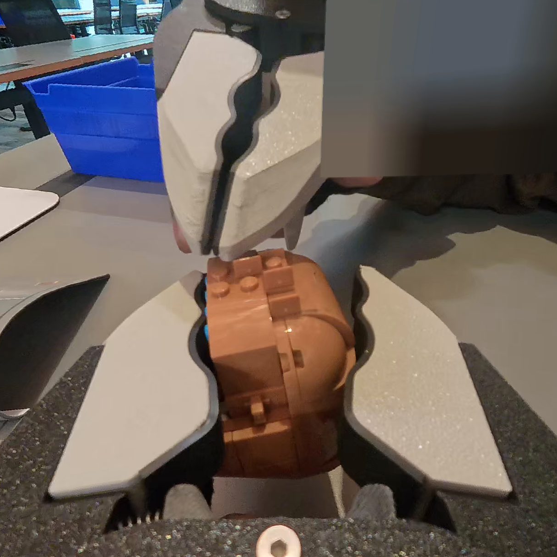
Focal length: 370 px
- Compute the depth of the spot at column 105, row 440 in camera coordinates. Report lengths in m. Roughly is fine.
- The depth is 0.07 metres.
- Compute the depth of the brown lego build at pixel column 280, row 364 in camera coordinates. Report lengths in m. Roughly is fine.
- The depth is 0.09 metres.
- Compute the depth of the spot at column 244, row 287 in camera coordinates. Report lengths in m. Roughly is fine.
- The depth is 0.10 metres.
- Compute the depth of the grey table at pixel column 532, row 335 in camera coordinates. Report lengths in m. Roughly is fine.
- The depth is 0.24 metres.
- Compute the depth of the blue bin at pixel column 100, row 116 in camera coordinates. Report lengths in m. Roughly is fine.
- The depth is 0.41 metres.
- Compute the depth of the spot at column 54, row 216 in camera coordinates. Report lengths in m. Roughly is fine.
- The depth is 0.39 metres.
